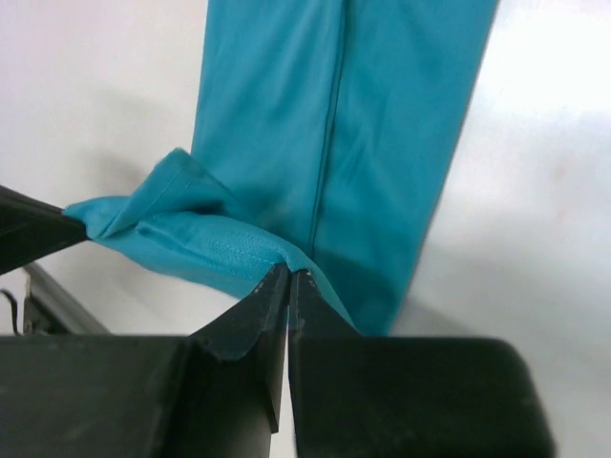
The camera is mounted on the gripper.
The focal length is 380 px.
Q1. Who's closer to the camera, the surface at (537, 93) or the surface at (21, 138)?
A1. The surface at (537, 93) is the nearer one.

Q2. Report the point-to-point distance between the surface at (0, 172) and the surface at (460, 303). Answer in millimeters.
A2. Roughly 673 mm in a straight line.

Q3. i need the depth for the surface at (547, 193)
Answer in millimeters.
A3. Roughly 183 mm from the viewpoint.

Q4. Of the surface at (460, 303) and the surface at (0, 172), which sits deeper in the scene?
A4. My answer is the surface at (0, 172).

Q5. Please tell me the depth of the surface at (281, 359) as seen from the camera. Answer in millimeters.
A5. Close to 123 mm.

